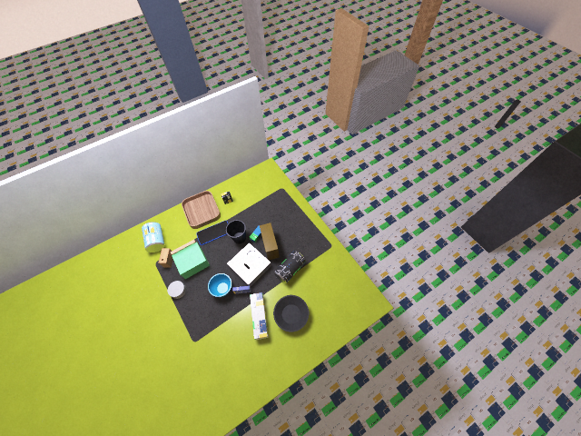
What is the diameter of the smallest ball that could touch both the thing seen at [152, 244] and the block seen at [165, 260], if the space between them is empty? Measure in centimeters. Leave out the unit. 2.1
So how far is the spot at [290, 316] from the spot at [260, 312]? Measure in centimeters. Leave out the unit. 11.2
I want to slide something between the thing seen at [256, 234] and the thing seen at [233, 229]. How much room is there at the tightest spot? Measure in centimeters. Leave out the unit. 1.4
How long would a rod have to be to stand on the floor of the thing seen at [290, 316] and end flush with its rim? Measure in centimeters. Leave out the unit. 2.4
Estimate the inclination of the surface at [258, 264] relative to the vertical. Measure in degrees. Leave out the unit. 89
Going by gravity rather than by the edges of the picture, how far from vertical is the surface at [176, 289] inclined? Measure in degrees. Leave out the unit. 89
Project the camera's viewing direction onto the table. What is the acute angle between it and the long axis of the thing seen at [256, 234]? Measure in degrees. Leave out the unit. 37
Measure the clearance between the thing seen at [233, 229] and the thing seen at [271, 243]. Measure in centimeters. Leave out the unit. 5.5
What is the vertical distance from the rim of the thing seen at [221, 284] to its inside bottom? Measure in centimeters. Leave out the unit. 4.6
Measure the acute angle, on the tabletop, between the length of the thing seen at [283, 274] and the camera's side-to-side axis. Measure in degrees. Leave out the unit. 48
